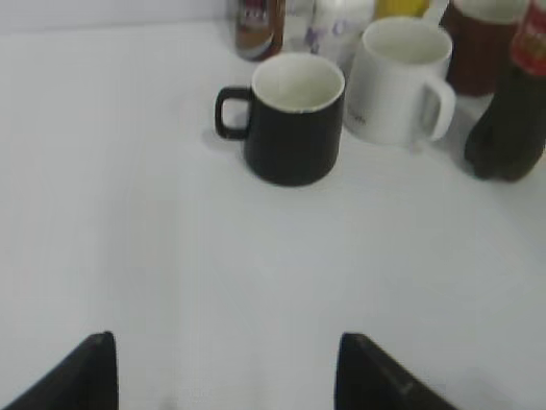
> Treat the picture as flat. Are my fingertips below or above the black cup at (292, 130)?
below
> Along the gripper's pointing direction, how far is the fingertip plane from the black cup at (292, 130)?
0.331m
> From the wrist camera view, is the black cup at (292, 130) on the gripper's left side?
nope
